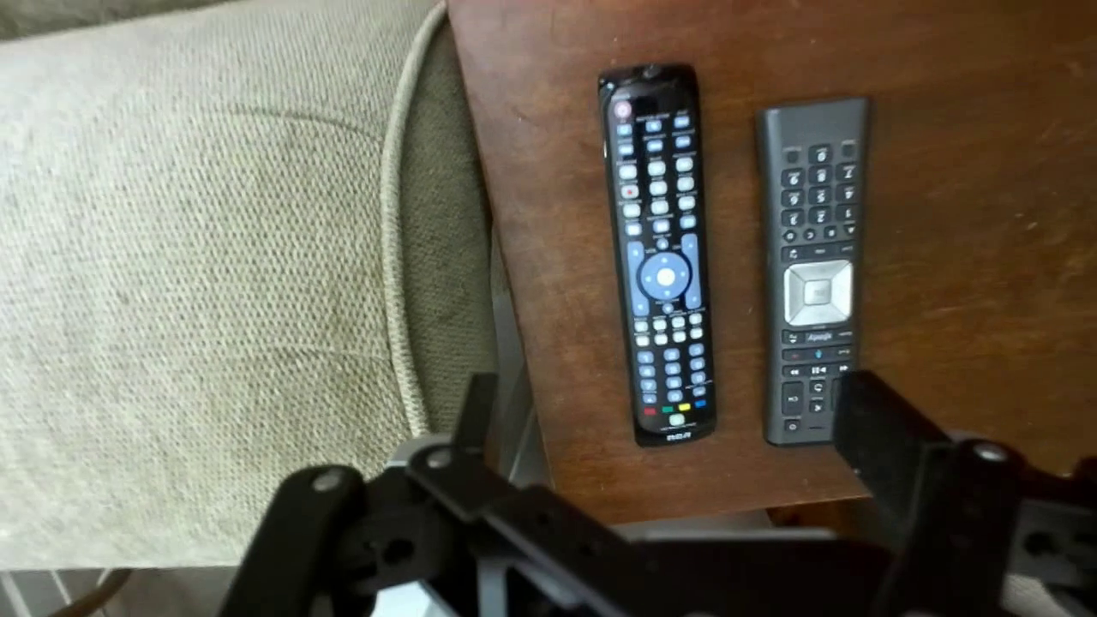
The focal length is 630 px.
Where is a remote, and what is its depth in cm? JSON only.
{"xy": [662, 258], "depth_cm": 32.6}
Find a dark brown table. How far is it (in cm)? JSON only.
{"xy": [968, 283], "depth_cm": 34.3}
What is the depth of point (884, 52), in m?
0.311
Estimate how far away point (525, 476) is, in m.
0.406
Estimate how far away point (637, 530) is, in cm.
40.4
